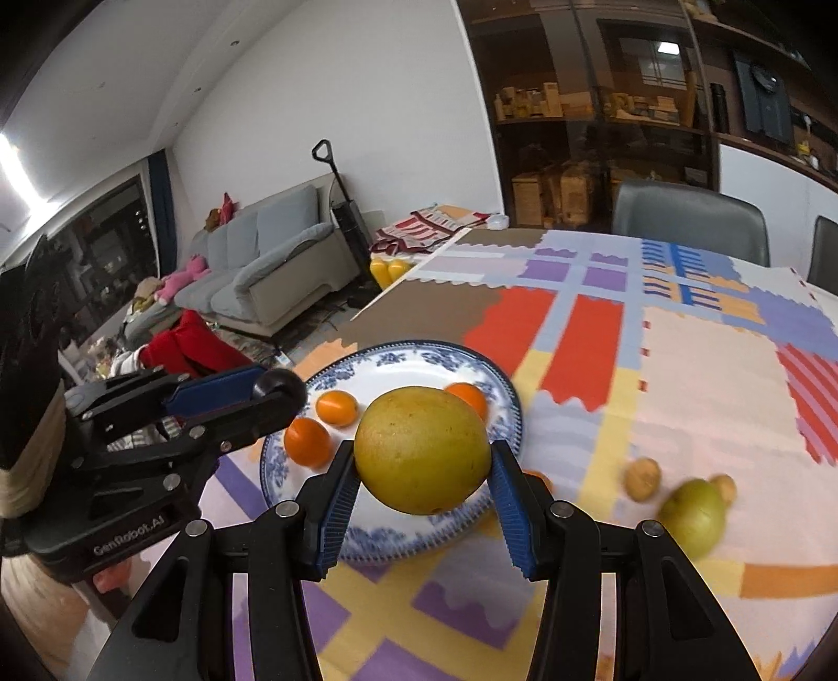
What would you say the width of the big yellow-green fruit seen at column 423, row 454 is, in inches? 1.8 inches
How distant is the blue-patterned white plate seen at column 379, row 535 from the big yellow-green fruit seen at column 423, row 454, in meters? 0.120 meters
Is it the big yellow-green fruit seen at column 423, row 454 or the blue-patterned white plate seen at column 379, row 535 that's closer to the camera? the big yellow-green fruit
